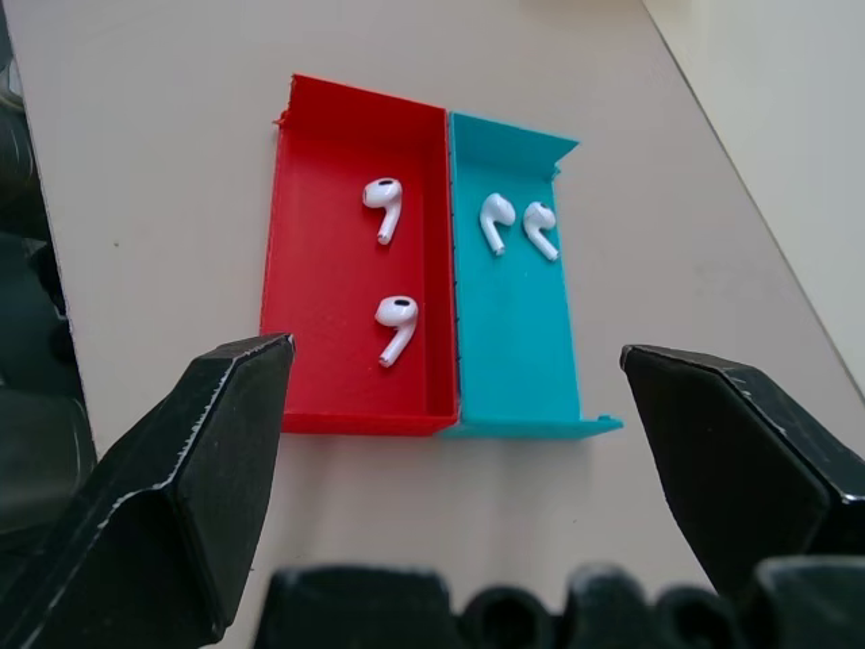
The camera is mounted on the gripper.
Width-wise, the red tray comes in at 0.079m.
